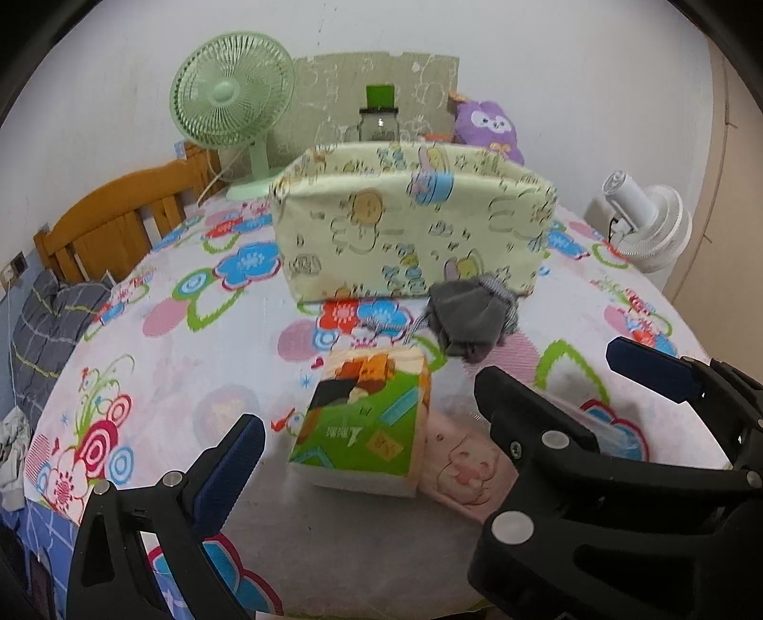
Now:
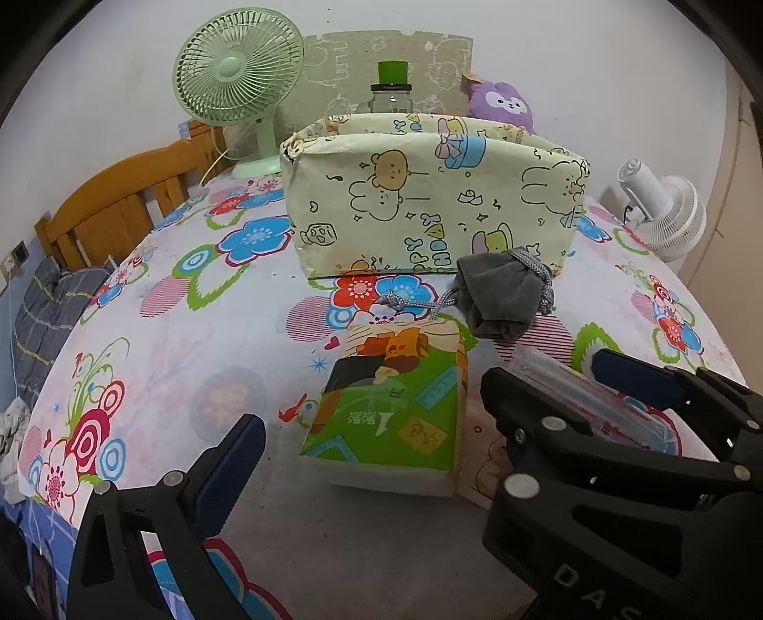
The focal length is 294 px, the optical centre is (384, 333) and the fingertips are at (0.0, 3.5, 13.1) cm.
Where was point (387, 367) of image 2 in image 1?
[359, 388]
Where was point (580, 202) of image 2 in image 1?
[551, 224]
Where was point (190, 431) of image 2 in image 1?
[193, 439]
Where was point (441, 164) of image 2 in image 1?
[413, 200]
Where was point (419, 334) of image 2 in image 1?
[388, 359]
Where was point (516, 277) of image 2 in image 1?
[481, 302]
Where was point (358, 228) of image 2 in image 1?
[340, 259]
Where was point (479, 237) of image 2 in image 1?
[451, 264]
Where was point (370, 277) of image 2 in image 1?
[352, 302]
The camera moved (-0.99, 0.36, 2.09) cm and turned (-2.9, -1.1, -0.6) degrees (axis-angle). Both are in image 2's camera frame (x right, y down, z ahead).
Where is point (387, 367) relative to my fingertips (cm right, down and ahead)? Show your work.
Match in image 1: (359, 388)
Lens distortion: small
With the camera's turn undone = (359, 388) rotated by (2.9, 1.1, 0.6) degrees = (364, 372)
Parallax in x = 364 - 387 = -23 px
Pixels from centre = 364 - 384 = -20 px
Depth = (focal length * move right - pixels from centre * move ahead) / parallax = (294 * (-0.99) - (-20) * 2.09) / (-23) = (-291.06 - (-41.8)) / (-23) = -249.26 / (-23) = 10.8 cm
Right of the camera = (x - centre x) * depth / focal length = (387 - 384) * 10.8 / 294 = 0.1 cm
Down from the camera = (y - centre y) * depth / focal length = (367 - 333) * 10.8 / 294 = 1.2 cm
Offset = (right, down, depth) - fingertips = (0.1, 1.2, 10.8) - (0.0, 3.5, 13.1) = (0.1, -2.3, -2.3) cm
Between the fingers? no
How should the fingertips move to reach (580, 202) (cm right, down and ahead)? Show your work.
Match in image 1: (551, 224)
Lens distortion: too large to triangulate
Depth: about 15.0 cm
Right of the camera: about 13.1 cm
Down from the camera: about -8.8 cm
Offset = (right, down, depth) - fingertips = (13.1, -8.8, 15.0) - (0.0, 3.5, 13.1) = (13.1, -12.3, 1.9) cm
Between the fingers? no
